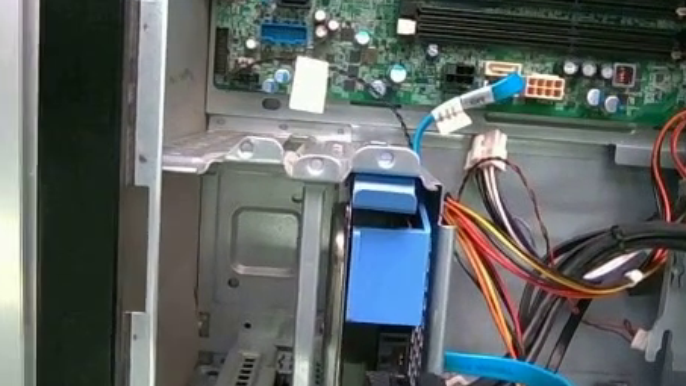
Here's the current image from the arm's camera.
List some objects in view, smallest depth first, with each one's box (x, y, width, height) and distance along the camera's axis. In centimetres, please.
blue plastic drive caddy: [345, 174, 87, 154], 16.1 cm
white cable connector: [465, 130, 44, 41], 29.9 cm

